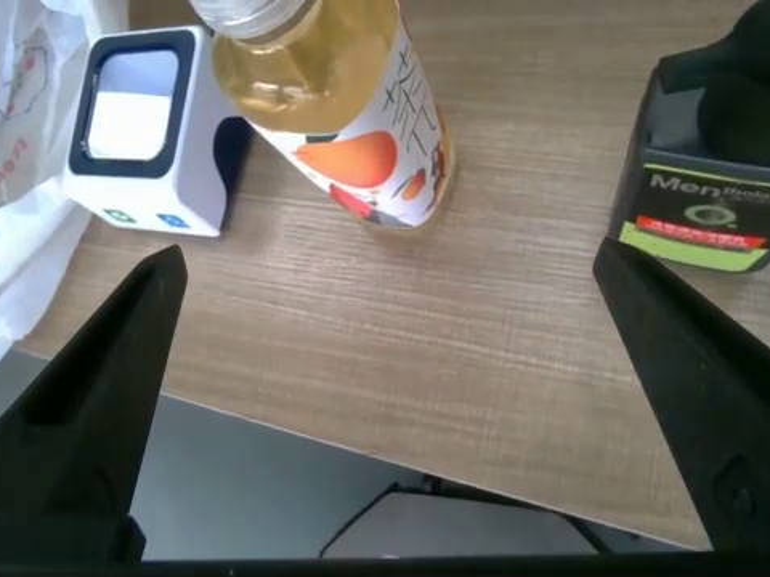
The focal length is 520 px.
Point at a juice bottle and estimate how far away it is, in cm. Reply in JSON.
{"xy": [348, 96], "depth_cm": 17.5}
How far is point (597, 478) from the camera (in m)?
0.23
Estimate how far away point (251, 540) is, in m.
1.03
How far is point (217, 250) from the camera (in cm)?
34.3
